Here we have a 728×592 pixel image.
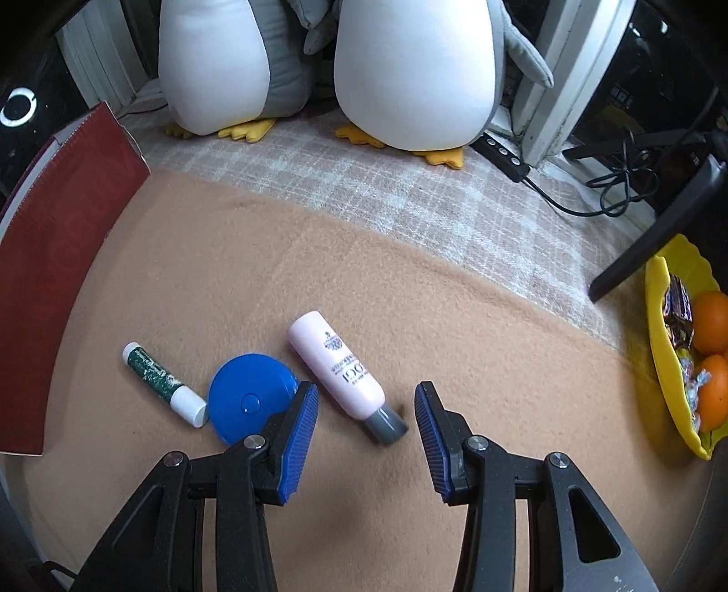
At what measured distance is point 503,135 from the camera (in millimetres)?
209

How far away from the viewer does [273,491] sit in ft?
0.203

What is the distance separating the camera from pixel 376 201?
178 millimetres

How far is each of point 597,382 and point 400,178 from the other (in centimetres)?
20.2

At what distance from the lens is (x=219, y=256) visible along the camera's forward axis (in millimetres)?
162

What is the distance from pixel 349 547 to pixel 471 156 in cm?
29.2

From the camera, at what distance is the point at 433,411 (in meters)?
0.093

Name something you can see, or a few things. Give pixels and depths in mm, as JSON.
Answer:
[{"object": "green tube", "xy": [162, 382], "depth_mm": 121}, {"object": "pink bottle", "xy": [339, 366], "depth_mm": 123}, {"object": "blue round disc", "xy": [250, 399], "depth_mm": 122}]

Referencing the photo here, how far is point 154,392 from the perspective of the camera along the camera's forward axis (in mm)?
132

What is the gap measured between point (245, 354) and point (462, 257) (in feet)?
0.463

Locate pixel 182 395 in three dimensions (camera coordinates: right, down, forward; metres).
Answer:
(-0.096, 0.042, 0.121)

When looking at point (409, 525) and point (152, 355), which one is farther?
point (152, 355)

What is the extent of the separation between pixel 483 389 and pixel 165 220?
253 mm

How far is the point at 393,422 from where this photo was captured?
0.120 m

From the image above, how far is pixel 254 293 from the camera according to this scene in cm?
15.4

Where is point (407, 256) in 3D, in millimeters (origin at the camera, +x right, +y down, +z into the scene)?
(25, -35, 163)

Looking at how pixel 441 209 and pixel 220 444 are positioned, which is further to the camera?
pixel 441 209

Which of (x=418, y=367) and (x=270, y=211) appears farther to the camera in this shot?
(x=270, y=211)
